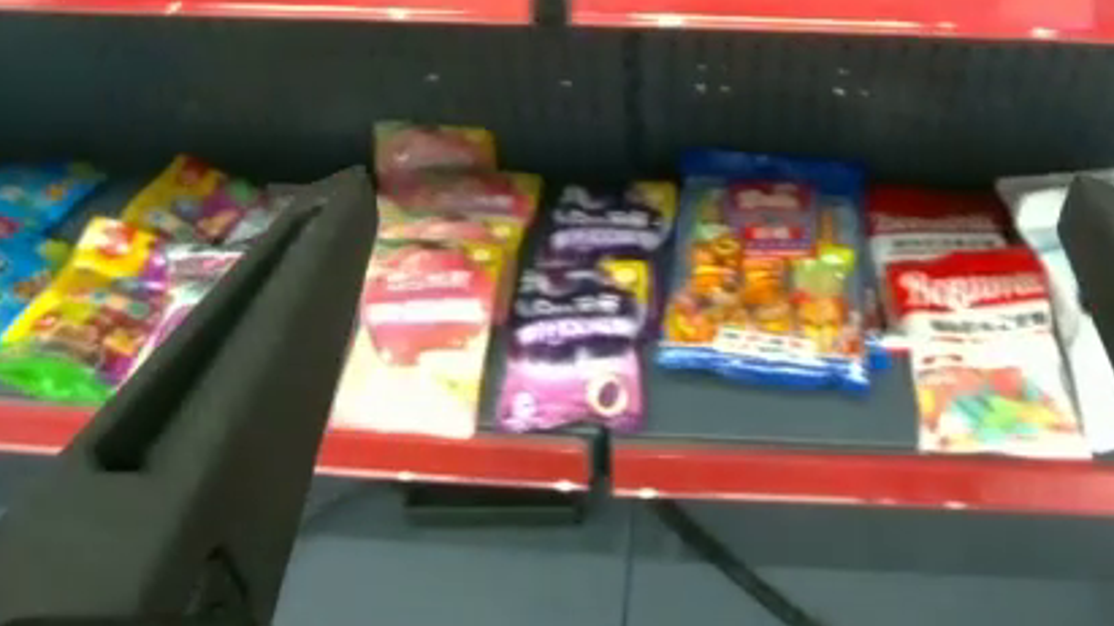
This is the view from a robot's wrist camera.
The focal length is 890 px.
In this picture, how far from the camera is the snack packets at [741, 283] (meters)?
Approximately 0.715 meters.
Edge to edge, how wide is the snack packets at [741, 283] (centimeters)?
About 16.1 centimeters, judging by the image.
